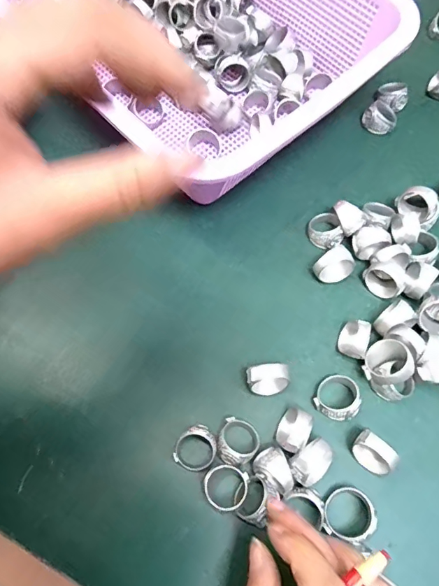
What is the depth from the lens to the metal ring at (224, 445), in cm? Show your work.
Edges: (238, 418), (238, 467)
Real span across the line of sight ≈ 2.9 cm
Apparent span = 467 - 418 = 49 px
Focal length ≈ 450 px
Depth = focal length · real span / apparent span = 450 · 2.9 / 49 = 26.6 cm
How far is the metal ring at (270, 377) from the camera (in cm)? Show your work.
Edges: (246, 379), (289, 379)
Real span across the line of sight ≈ 2.7 cm
Apparent span = 289 - 246 = 43 px
Depth = focal length · real span / apparent span = 450 · 2.7 / 43 = 28.3 cm
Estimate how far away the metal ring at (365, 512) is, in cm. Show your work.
Edges: (350, 486), (351, 543)
Real span across the line of sight ≈ 3.2 cm
Apparent span = √((351 - 350)² + (543 - 486)²) = 57 px
Depth = focal length · real span / apparent span = 450 · 3.2 / 57 = 25.3 cm
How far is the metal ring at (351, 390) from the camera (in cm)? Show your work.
Edges: (312, 398), (361, 398)
Real span across the line of sight ≈ 3.0 cm
Apparent span = 361 - 312 = 49 px
Depth = focal length · real span / apparent span = 450 · 3.0 / 49 = 27.6 cm
